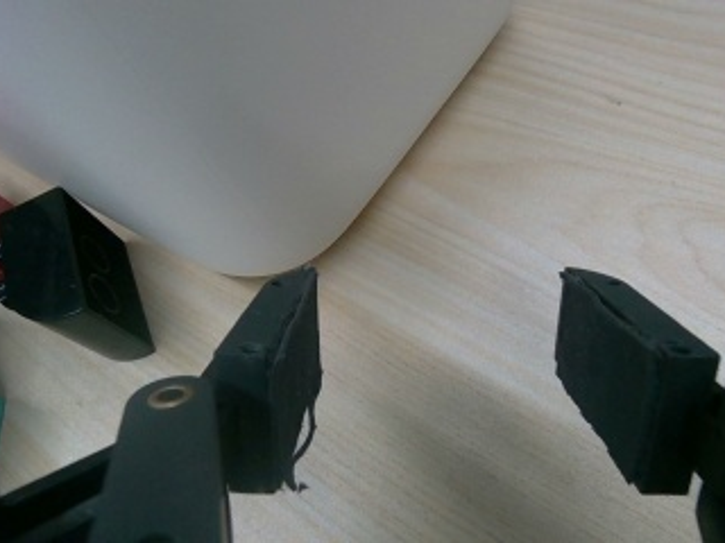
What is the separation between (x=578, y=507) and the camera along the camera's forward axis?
0.111 metres

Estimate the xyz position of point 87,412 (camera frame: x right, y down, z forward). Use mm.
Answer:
(-80, 41, 148)

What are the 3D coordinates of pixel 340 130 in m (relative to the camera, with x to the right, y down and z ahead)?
(-0.005, -0.036, 0.126)

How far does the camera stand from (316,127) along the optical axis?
11.8 cm

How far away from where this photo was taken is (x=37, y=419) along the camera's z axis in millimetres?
150

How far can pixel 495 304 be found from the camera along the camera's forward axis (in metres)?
0.139

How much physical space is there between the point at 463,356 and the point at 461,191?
0.056 metres

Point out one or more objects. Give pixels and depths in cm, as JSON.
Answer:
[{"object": "black brick", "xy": [69, 272], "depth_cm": 13.3}]

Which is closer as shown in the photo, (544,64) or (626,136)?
(626,136)

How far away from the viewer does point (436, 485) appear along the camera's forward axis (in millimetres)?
120

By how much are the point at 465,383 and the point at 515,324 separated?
22 millimetres

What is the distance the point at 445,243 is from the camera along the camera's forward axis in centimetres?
15.2

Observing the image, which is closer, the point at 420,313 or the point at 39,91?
the point at 39,91

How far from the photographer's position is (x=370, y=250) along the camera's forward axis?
0.512 feet

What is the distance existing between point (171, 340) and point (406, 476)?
82 millimetres

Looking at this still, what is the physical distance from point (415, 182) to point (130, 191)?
8.8 centimetres

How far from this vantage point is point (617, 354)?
75 millimetres

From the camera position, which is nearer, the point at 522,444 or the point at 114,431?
the point at 522,444
